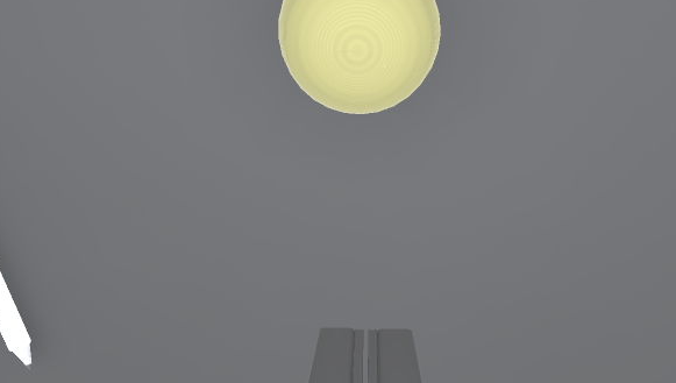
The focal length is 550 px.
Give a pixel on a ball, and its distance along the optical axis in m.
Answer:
(358, 29), 0.126 m

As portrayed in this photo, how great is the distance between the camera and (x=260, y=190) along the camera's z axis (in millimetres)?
194

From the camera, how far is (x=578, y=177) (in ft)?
0.608

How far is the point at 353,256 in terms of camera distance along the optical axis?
204 millimetres

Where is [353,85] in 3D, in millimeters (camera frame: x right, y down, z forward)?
(4, -26, 134)

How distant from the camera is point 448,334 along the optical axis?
219mm

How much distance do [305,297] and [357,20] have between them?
0.120 m

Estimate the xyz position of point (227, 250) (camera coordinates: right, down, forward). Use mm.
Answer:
(-41, 22, 206)

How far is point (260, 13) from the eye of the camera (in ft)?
0.548

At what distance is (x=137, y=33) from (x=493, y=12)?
10.9cm

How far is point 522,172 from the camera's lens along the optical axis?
18.6 centimetres

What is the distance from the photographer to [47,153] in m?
0.192

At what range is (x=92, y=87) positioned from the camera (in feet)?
0.593
